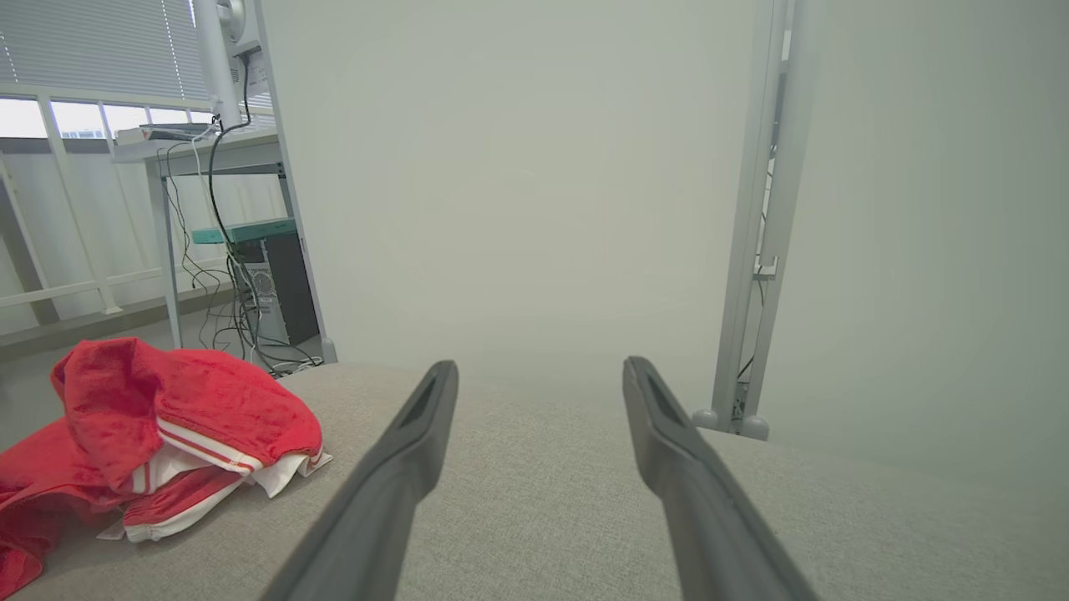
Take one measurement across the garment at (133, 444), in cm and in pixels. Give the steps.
Real size: about 14.7 cm
Endpoints: (93, 341), (169, 536)
Size in the image = sqrt((169 - 93)^2 + (536 - 341)^2) = 209 px
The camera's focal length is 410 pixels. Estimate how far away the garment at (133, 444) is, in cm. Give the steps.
Depth = focal length * real size / size in the image = 410 * 14.7 / 209 = 28.8 cm
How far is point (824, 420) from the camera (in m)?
0.605
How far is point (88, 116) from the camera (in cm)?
179.3
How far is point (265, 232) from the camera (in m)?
1.459
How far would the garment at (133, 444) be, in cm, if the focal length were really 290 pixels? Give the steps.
Depth = focal length * real size / size in the image = 290 * 14.7 / 209 = 20.4 cm
